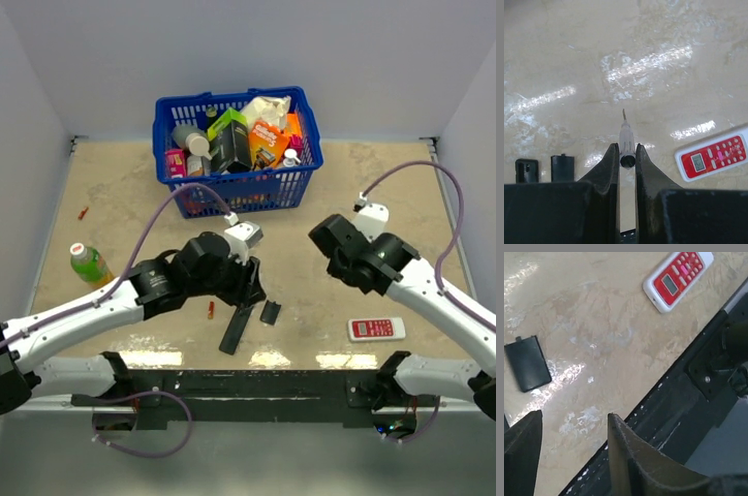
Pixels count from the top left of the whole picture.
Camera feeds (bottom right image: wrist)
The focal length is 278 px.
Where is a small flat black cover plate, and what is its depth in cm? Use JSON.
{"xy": [529, 364], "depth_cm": 30.6}
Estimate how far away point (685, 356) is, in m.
0.405
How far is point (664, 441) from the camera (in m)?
0.381
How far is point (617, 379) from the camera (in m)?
0.360
